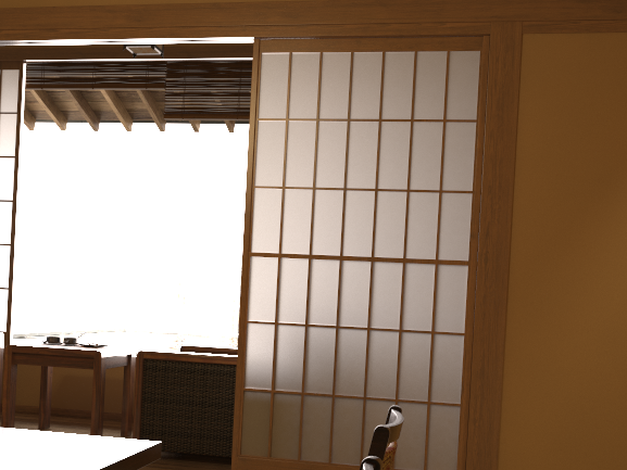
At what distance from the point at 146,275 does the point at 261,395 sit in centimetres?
591

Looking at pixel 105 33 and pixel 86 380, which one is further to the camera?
pixel 86 380

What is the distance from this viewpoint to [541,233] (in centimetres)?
401

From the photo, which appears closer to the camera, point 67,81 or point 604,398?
point 604,398

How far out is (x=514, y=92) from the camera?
4.06 metres

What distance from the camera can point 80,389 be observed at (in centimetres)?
599

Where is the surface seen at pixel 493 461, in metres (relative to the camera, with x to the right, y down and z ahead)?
(0.73, 0.93, 3.96)

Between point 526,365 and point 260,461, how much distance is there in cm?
119

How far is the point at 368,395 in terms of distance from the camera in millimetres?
7212

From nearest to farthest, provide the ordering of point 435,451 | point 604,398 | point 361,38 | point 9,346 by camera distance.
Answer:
point 604,398 → point 361,38 → point 9,346 → point 435,451

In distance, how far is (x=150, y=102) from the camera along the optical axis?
294 inches

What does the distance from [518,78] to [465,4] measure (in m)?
0.38

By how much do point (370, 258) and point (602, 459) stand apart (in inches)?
48.5

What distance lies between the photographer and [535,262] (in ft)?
13.1

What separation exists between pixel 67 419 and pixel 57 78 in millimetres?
2212

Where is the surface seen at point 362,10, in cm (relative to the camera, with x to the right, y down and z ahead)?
(20, -94, 417)

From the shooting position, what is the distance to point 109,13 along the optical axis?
4342 mm

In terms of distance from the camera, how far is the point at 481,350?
13.1 ft

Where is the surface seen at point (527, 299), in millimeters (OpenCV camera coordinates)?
(864, 264, 4001)

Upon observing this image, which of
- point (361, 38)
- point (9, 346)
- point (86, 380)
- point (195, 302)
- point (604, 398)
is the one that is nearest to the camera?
point (604, 398)

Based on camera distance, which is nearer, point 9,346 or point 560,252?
point 560,252

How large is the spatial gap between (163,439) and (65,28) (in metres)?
1.96

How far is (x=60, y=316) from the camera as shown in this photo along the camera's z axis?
40.8 ft
